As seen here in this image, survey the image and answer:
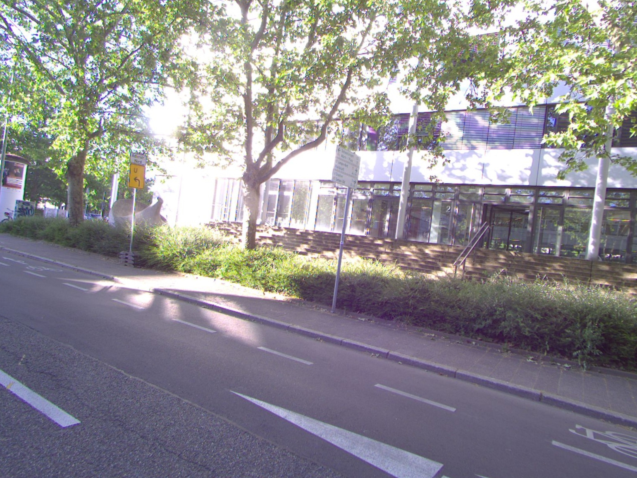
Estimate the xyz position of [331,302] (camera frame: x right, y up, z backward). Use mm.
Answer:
(326, -1423, -9536)

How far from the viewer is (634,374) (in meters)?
6.23

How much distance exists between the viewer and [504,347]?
732cm

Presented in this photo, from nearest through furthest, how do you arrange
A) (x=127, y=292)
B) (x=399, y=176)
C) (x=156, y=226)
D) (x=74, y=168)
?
(x=127, y=292) < (x=156, y=226) < (x=74, y=168) < (x=399, y=176)

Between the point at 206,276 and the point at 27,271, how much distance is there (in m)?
4.33

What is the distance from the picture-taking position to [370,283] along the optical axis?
962cm

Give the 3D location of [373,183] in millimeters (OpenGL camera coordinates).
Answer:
(3260, 3107, -23823)

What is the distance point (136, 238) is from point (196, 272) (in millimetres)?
3289

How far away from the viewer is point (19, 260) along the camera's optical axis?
41.7 feet

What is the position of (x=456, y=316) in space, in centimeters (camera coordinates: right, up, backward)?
(275, -149, -797)

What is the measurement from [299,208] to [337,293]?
91.2 ft

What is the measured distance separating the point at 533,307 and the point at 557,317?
0.50 meters

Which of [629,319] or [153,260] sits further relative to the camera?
[153,260]

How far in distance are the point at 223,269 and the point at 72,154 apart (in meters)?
11.5

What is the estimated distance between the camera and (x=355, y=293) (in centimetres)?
940

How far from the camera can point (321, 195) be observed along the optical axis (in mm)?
25975

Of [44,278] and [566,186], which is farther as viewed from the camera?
[566,186]

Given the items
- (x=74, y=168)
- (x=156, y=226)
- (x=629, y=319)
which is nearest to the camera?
(x=629, y=319)

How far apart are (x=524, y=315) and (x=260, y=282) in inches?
249

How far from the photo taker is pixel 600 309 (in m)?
6.71

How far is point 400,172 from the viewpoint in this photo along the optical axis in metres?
22.6

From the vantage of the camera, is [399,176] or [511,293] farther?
[399,176]

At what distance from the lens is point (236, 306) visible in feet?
29.2
